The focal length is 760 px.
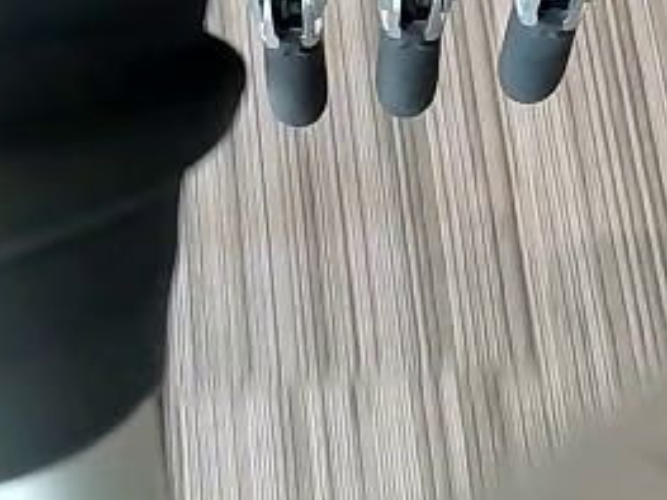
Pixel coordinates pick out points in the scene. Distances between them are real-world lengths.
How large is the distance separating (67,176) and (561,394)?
1.663 feet

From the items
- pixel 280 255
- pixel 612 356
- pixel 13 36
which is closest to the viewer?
pixel 13 36

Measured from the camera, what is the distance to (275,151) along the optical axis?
0.59m

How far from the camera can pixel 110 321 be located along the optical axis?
0.06 meters

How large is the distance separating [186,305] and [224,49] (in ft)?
1.81

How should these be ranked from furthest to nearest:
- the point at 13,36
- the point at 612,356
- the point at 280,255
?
1. the point at 280,255
2. the point at 612,356
3. the point at 13,36

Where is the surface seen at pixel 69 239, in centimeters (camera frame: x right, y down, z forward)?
(-2.0, -0.1, 5.9)

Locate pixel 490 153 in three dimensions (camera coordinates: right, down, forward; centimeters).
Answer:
(11.4, -7.0, 54.5)

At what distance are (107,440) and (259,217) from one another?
0.53 metres

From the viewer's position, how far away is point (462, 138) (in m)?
0.55

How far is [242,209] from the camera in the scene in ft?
1.96

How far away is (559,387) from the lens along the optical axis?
0.52 m

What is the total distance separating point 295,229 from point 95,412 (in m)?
0.52

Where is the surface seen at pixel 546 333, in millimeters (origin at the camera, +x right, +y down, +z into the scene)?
(146, 56, 527)

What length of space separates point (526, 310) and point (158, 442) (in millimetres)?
480

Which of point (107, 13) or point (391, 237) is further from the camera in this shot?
point (391, 237)

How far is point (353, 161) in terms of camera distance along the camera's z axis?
1.885 feet

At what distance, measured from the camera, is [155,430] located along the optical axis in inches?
2.94

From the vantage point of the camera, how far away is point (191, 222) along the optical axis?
60.7 centimetres

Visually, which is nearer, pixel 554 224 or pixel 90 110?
pixel 90 110

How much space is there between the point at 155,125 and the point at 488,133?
0.51 m

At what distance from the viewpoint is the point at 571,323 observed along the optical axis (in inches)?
20.59

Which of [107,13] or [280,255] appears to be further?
[280,255]
